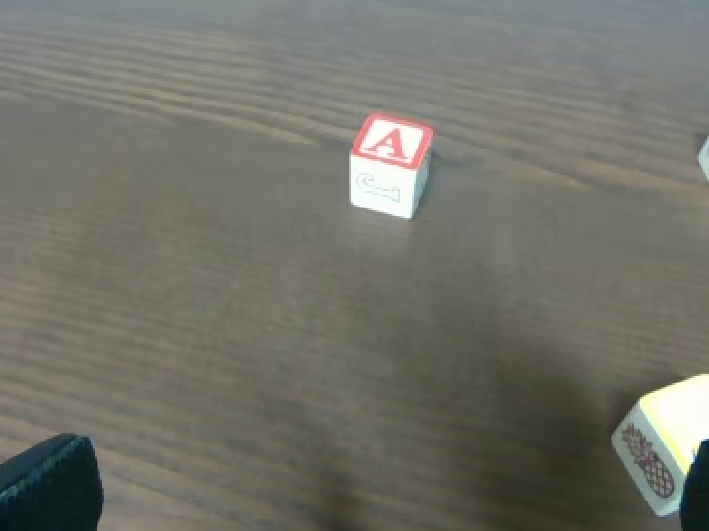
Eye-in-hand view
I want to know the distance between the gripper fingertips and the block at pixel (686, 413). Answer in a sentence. I'd put it at 142 millimeters.
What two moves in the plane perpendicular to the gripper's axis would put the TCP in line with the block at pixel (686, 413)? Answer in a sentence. Move 94 millimeters to the right and 63 millimeters down.
